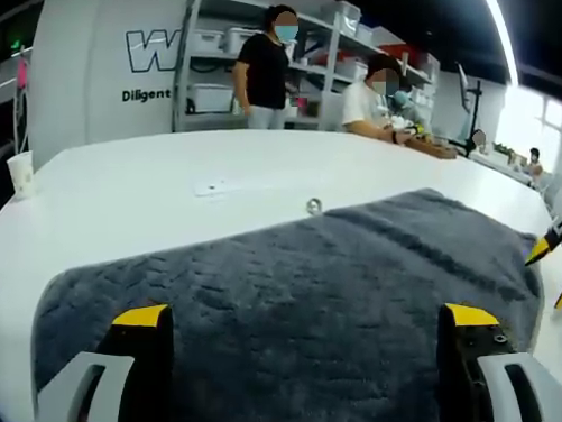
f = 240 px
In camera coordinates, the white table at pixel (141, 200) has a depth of 32 centimetres.
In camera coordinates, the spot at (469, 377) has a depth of 4 centimetres.
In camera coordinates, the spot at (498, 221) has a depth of 37 centimetres.
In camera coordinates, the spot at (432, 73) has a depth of 344 centimetres.
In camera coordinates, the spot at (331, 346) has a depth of 15 centimetres.
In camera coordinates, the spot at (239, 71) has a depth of 138 centimetres.
